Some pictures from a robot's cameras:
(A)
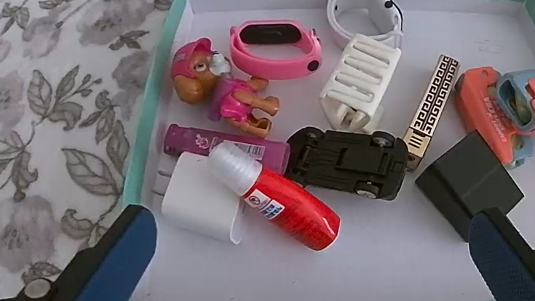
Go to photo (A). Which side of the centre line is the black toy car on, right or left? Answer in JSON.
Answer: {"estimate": "right"}
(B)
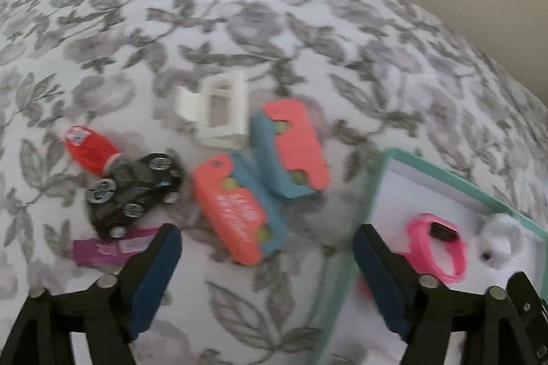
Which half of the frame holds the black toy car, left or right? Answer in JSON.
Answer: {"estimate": "left"}
